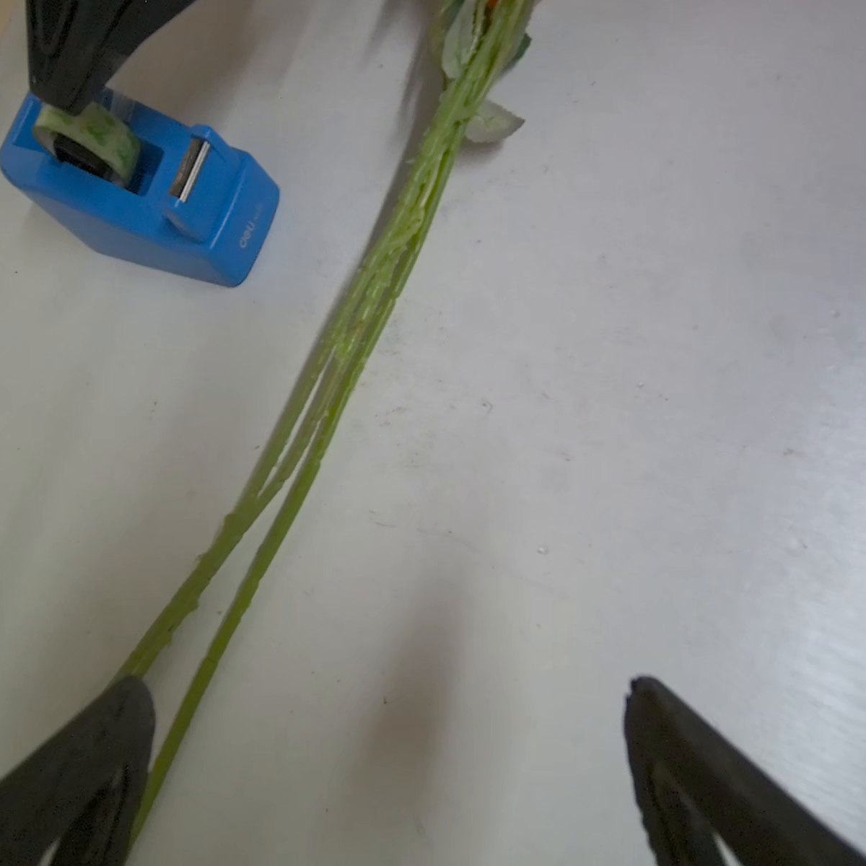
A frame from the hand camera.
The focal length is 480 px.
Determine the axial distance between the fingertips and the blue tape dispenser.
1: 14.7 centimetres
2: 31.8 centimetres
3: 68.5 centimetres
1
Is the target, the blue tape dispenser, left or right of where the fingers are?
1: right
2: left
2
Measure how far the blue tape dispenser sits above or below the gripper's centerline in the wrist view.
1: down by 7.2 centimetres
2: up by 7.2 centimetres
2
